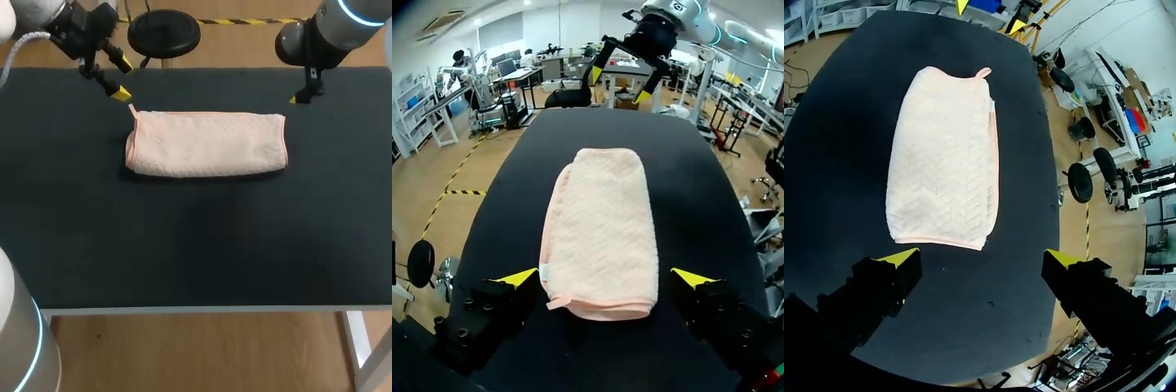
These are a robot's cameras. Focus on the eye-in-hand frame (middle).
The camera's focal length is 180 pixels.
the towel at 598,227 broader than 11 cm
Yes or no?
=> Yes.
